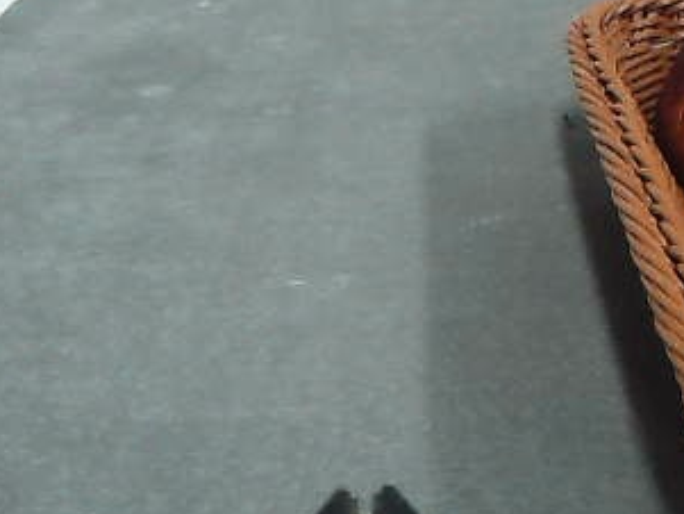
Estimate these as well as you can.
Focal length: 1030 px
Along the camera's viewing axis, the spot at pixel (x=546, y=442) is 293 millimetres out.
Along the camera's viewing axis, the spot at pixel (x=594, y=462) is 284 millimetres out.
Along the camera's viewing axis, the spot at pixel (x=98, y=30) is 640 millimetres out.
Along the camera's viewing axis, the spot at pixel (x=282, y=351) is 340 millimetres out.
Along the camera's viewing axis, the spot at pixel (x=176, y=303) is 368 millimetres out.
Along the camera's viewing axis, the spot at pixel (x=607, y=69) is 362 millimetres out.
